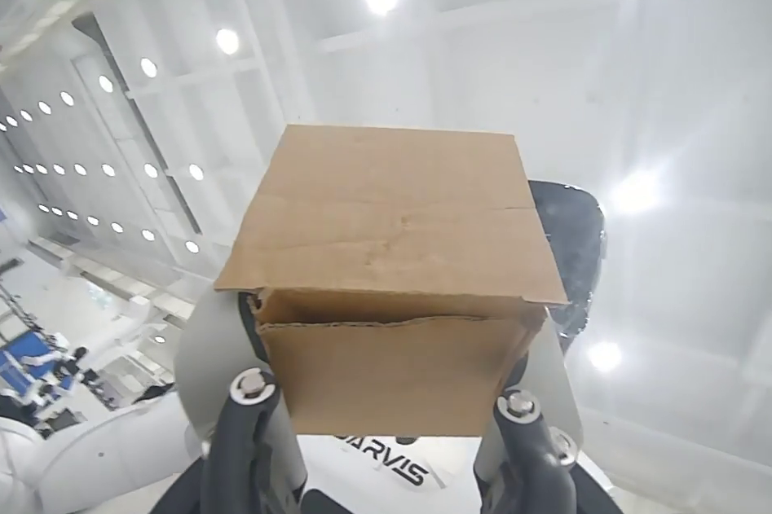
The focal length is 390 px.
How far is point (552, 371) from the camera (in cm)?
10.0
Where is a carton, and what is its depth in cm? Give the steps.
Position in the image: (387, 306)
Endpoints: (219, 277), (563, 287)
Span in pixels = √((563 − 219)² + (287 − 277)²) = 344 px
Actual span ≈ 8.5 cm
Distance = focal length × actual span / span in pixels = 390 × 8.5 / 344 = 9.6 cm
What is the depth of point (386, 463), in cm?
25.6
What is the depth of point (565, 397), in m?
0.096
